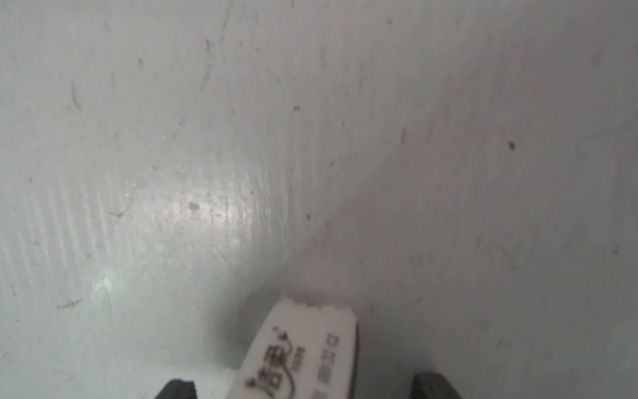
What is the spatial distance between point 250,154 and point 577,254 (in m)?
0.065

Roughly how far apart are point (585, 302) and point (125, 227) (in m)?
0.098

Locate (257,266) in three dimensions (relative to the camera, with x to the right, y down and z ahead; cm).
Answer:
(-1.4, 1.4, 9.0)

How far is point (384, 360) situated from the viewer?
9.6cm

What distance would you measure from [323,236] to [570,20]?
0.056 m

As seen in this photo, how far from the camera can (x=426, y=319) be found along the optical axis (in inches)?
3.57

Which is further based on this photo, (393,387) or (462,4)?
(393,387)

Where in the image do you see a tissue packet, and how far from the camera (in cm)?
(307, 347), 7.9 cm

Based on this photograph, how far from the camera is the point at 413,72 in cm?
7.2

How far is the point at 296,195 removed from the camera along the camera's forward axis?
0.083 meters

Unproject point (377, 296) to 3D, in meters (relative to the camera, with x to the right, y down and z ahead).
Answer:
(0.012, 0.019, 0.090)

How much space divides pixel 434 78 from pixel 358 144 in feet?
0.057

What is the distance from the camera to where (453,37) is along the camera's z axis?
0.070 meters

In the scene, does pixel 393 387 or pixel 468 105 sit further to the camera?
pixel 393 387

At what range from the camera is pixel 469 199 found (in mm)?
80

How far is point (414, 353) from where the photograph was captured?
9.4 centimetres

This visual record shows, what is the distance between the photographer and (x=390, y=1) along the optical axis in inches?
2.69
